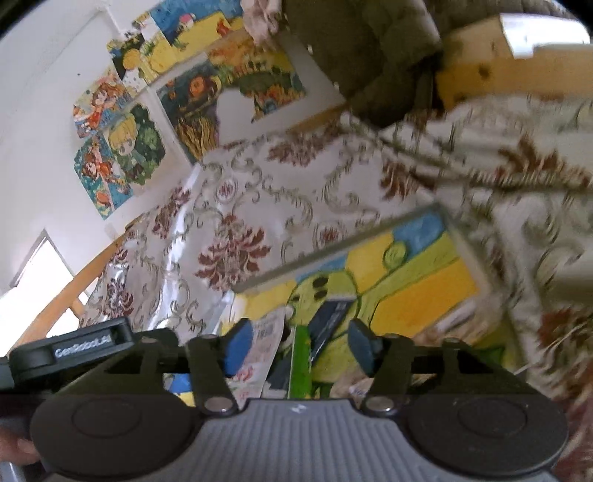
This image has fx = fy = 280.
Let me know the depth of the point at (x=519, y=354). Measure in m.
0.126 m, roughly.

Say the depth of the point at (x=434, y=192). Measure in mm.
363 mm or so.

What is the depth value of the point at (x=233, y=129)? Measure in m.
It's roughly 0.977 m from the lens.

